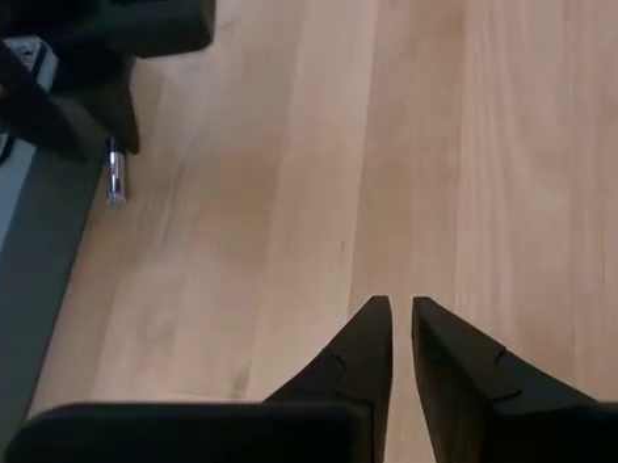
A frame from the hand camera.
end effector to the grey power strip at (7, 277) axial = 9.9 centimetres
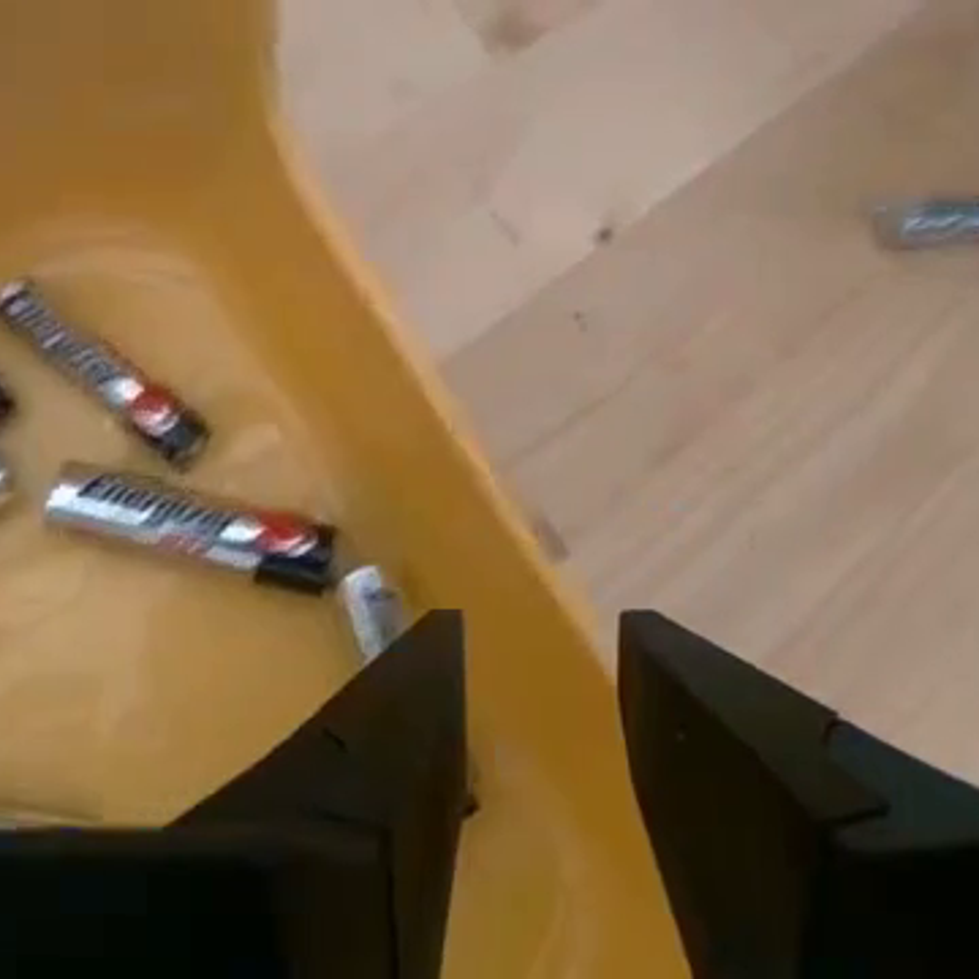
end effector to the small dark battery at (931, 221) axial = 13.6 centimetres
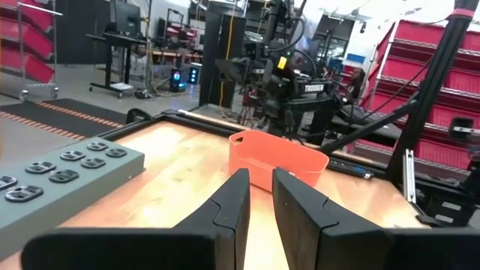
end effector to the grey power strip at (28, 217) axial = 11.7 centimetres
